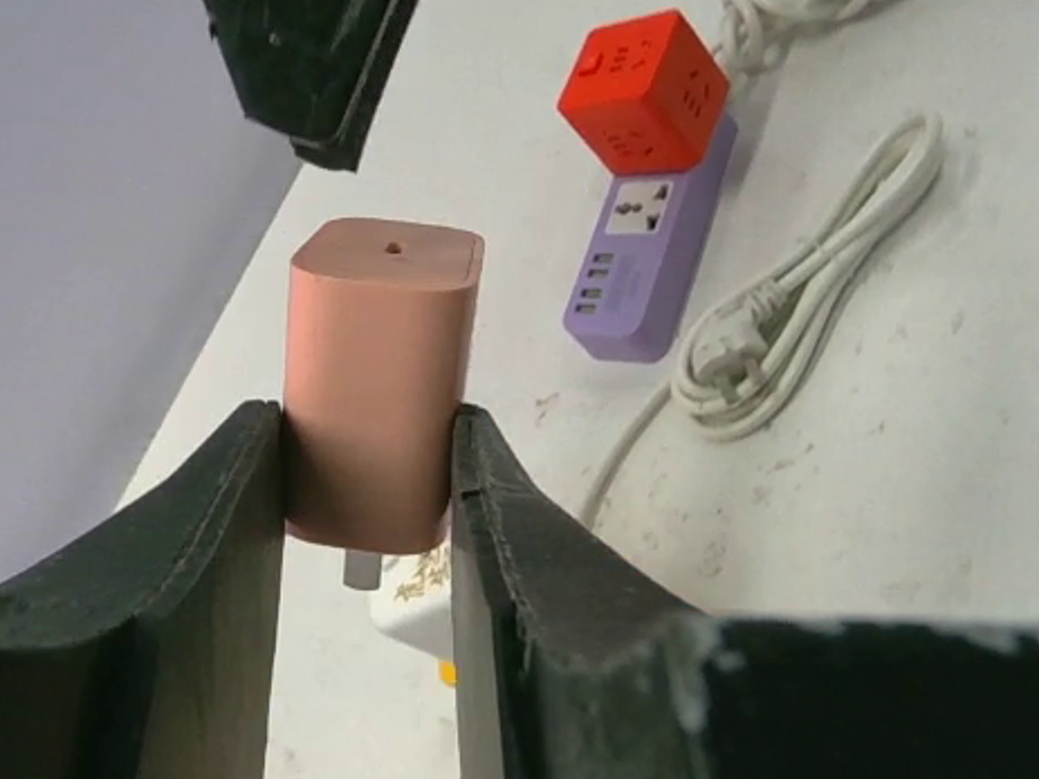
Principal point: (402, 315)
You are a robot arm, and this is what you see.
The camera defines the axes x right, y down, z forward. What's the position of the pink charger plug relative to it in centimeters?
[-0.3, 0.6, 13.1]
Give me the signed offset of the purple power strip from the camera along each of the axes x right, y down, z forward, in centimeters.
[12.7, -3.9, 51.5]
